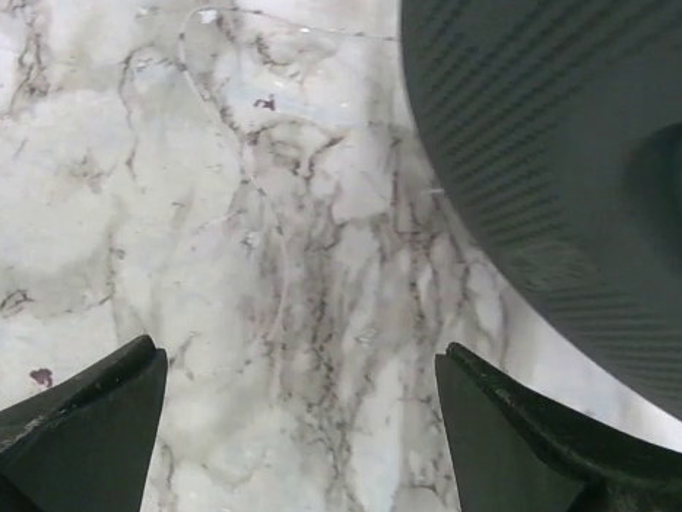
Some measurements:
The spot at (x=254, y=330) appears at a camera distance of 254 mm.
The spot at (x=151, y=295) and the spot at (x=234, y=477) sit about 89 mm from each other.
The segment joining the spot at (x=399, y=124) and the spot at (x=679, y=129) has a length of 159 mm.
From the camera's viewpoint, the closer of the spot at (x=437, y=69) and the spot at (x=234, y=477) is the spot at (x=437, y=69).
Along the camera's viewing axis, the spot at (x=679, y=129) is 128 mm out.
The depth of the spot at (x=151, y=295) is 244 mm.
The vector from the spot at (x=437, y=69) to the spot at (x=159, y=26) has a length of 146 mm.
The range from the camera to the spot at (x=399, y=124) is 276 mm.
